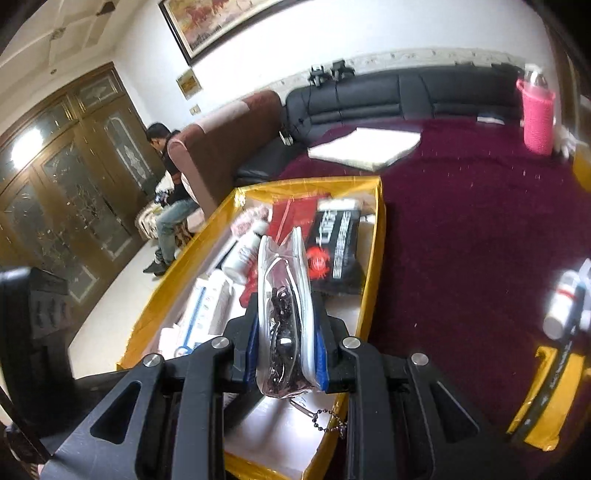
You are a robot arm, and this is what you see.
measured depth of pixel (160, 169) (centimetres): 270
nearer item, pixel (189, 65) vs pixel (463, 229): pixel (463, 229)
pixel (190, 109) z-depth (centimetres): 202
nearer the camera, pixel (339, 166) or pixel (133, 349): pixel (133, 349)
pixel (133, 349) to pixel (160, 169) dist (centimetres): 315
